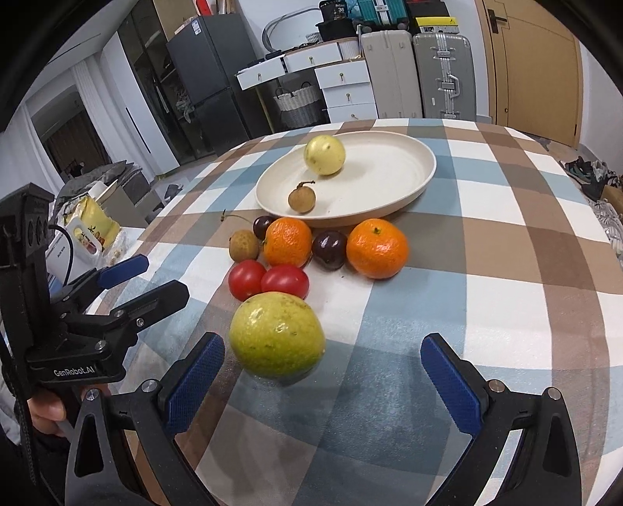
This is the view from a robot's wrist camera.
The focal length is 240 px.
I'd like to know the width of the tangerine near 377,248. A rough figure will do.
5 cm.
Can you tell me which is farther away, the yellow-green fruit near 275,332 or the tangerine near 377,248?
The tangerine.
Determine the distance from the white plate near 386,171 to the tangerine near 377,248. A rough figure will do.
18 cm.
